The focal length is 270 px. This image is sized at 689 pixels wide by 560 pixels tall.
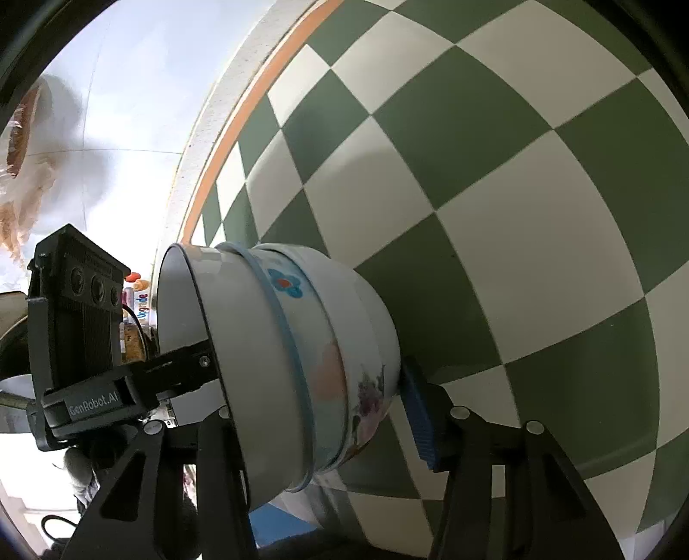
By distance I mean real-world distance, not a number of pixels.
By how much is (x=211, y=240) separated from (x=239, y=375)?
1.061 feet

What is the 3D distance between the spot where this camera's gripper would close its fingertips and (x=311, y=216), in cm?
10.5

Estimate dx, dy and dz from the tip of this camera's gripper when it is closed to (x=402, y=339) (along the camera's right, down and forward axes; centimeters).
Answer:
(2.9, -1.3, 0.6)

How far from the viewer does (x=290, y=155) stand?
192 mm

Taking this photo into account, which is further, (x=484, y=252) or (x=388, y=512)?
(x=388, y=512)

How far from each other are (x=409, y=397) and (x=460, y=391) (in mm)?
36

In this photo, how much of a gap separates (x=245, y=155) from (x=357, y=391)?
0.897 feet

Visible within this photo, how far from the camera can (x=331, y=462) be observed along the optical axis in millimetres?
84

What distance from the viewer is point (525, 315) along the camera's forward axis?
0.299ft

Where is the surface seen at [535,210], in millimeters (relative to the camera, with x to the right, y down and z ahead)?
(77, -34, 84)

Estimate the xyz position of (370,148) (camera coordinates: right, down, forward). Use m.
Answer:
(0.015, -0.084, 0.138)

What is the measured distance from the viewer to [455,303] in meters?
0.11

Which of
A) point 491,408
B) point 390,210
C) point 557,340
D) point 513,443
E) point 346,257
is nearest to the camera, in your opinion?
point 513,443

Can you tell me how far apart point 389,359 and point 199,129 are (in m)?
0.40

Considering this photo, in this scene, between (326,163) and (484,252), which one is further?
(326,163)

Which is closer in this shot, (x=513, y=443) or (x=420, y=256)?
(x=513, y=443)

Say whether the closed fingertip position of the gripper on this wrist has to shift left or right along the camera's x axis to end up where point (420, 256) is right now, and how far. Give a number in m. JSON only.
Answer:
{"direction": "right", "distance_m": 0.035}

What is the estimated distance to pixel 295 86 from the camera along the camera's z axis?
0.18m

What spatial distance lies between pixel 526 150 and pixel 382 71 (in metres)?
0.11

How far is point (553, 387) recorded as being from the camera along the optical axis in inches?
3.19

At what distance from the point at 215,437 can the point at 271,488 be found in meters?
0.02

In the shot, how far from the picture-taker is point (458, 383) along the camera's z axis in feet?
0.37

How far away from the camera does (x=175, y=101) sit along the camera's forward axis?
23.7 centimetres

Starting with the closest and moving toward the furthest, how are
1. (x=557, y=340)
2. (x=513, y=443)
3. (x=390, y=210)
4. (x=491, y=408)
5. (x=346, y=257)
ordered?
1. (x=513, y=443)
2. (x=557, y=340)
3. (x=491, y=408)
4. (x=390, y=210)
5. (x=346, y=257)

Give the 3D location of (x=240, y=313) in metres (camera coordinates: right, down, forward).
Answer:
(-0.028, 0.005, 0.067)

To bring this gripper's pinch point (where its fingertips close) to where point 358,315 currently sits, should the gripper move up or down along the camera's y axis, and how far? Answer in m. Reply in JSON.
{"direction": "up", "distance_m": 0.029}

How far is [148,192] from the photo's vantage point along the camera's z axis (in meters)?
0.36
